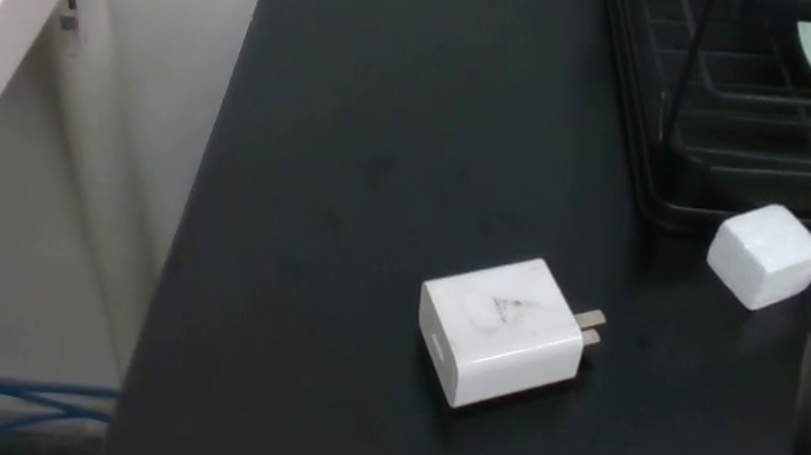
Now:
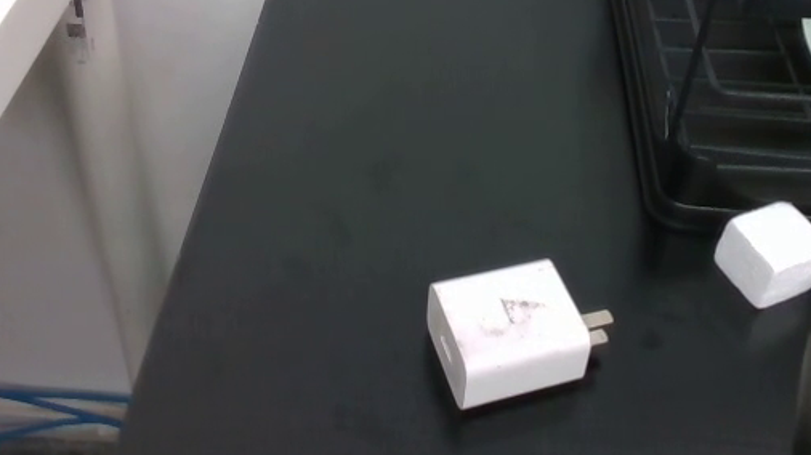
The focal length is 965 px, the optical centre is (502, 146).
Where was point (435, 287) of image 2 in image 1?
[427, 285]
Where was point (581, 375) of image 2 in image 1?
[572, 375]
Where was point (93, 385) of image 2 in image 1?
[81, 380]
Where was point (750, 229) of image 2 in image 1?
[744, 231]
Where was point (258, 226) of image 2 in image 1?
[251, 222]
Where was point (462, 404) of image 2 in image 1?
[453, 403]
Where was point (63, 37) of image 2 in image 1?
[56, 29]
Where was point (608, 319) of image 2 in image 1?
[600, 319]
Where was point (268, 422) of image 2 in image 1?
[258, 418]
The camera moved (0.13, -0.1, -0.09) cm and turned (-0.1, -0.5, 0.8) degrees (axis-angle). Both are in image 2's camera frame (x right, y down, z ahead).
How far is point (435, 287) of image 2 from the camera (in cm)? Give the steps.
Match in image 1: (427, 285)
Lens distortion: small
With the camera's turn undone = (427, 285) rotated by (0.1, 0.5, -0.8) degrees = (437, 284)
Parallax in y = 284 - 287 = -3 px, too small to triangulate
Depth by eye ≈ 39.7 cm
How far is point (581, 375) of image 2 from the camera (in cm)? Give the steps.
Match in image 1: (572, 375)
Lens distortion: small
With the camera's turn undone = (572, 375) rotated by (0.1, 0.5, -0.8) degrees = (584, 372)
Parallax in x = 584 - 581 = 3 px, too small to triangulate
Depth by eye ≈ 39.6 cm
